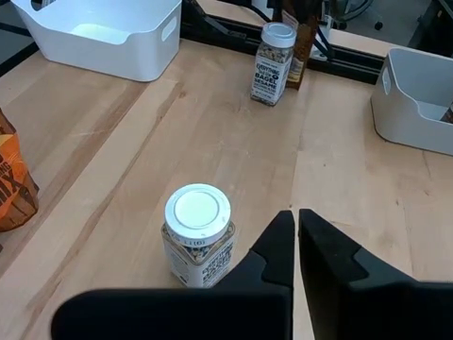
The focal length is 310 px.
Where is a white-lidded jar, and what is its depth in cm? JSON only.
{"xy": [199, 229], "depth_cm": 19.9}
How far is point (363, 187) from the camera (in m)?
0.387
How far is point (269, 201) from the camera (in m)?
0.351
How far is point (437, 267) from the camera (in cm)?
33.0
